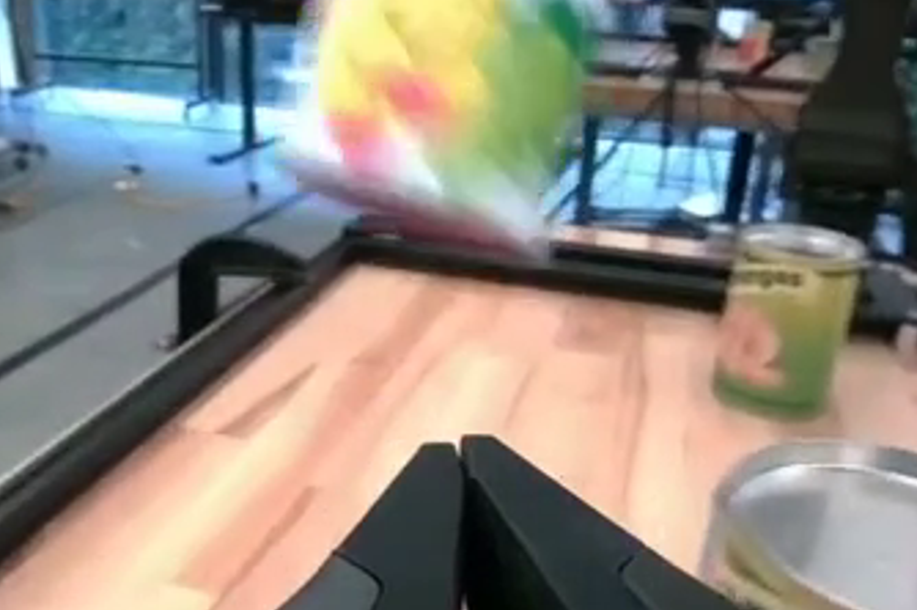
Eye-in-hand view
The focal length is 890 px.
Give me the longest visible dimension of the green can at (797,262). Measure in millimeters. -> close to 111 millimeters
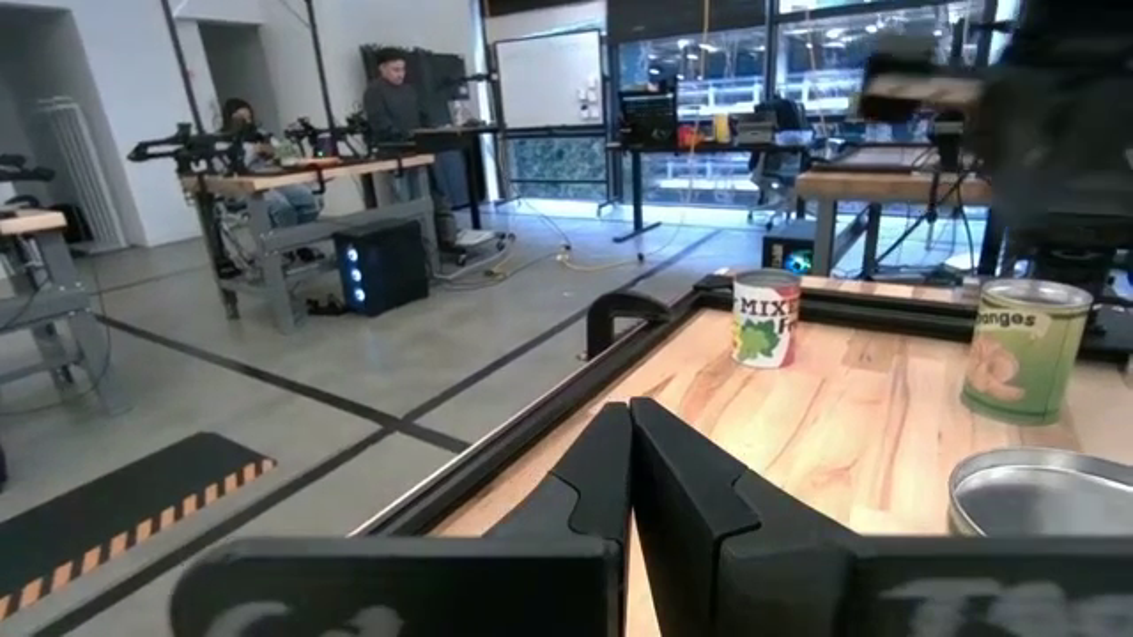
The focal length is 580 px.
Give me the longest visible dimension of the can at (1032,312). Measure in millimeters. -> close to 115 millimeters
